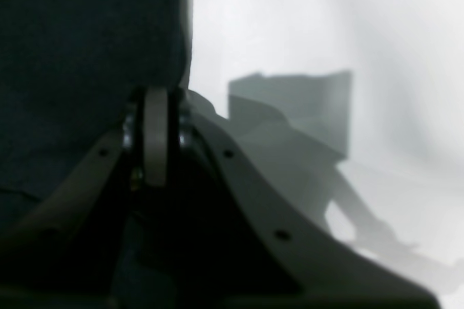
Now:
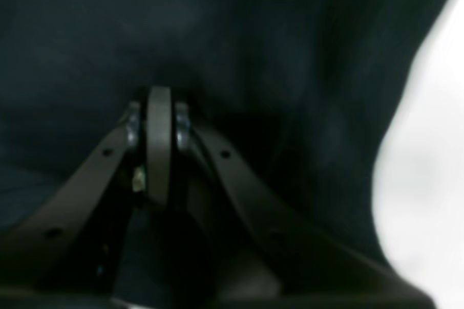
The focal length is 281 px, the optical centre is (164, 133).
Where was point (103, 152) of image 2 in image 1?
on the gripper
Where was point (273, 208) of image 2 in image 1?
on the gripper
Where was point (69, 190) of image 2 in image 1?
on the gripper
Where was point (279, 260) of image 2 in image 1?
on the gripper
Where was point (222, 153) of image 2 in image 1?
on the gripper
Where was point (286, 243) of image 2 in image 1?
on the gripper
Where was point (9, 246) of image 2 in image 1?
on the gripper
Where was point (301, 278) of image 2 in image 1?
on the gripper
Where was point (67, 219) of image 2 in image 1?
on the gripper
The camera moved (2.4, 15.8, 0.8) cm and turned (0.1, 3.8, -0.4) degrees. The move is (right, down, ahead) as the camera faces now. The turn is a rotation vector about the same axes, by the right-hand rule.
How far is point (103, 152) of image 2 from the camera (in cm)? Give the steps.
In image 1: it moves with the camera, so can't triangulate
Depth by eye ≈ 8.7 cm
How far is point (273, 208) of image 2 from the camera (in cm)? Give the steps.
In image 1: it moves with the camera, so can't triangulate
Depth by eye ≈ 6.5 cm
